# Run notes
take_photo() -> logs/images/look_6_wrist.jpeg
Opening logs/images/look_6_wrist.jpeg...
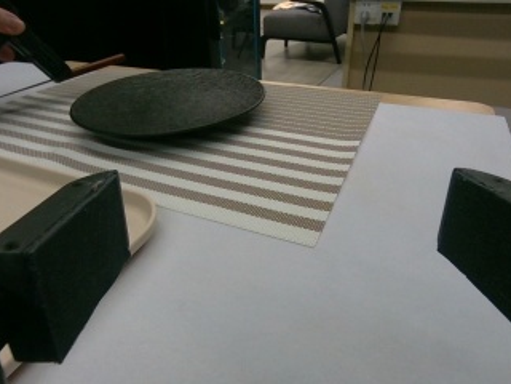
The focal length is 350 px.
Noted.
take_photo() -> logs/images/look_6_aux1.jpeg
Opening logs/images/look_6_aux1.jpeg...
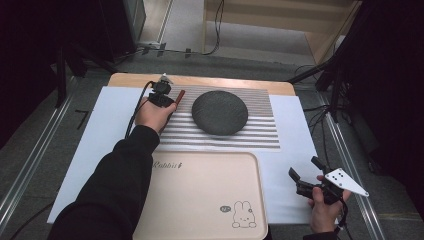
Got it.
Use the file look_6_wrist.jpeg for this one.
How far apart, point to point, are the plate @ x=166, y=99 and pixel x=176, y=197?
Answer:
192 millimetres
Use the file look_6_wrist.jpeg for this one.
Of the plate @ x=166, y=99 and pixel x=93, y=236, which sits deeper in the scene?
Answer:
the plate @ x=166, y=99
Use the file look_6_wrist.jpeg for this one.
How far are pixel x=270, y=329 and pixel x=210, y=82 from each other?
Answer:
339 millimetres
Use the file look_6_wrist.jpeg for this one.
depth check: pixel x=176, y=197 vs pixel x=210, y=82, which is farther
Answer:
pixel x=210, y=82
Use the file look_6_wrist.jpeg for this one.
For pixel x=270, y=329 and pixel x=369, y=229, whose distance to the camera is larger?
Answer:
pixel x=369, y=229
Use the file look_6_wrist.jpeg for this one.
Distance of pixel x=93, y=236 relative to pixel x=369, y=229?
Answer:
181 millimetres
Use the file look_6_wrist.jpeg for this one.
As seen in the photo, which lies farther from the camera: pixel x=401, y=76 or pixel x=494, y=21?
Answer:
pixel x=401, y=76
